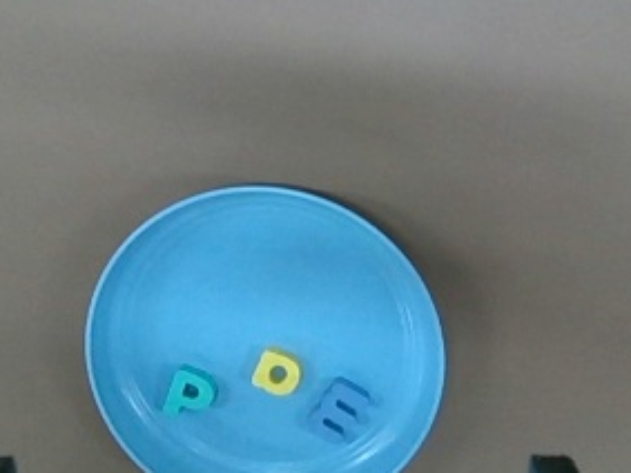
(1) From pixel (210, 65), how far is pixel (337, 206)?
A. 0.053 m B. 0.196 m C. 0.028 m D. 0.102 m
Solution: D. 0.102 m
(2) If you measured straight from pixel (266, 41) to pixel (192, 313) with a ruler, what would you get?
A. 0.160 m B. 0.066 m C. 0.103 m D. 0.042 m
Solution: A. 0.160 m
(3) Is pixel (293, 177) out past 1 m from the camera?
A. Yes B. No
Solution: B. No
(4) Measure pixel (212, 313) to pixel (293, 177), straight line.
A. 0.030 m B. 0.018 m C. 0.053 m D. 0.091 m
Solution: D. 0.091 m
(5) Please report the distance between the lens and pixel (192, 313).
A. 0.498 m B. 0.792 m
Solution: A. 0.498 m
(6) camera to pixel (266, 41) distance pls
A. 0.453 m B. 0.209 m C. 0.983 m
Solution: A. 0.453 m
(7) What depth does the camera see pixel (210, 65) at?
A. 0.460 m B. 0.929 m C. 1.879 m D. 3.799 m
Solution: A. 0.460 m
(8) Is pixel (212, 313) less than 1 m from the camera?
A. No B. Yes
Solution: B. Yes
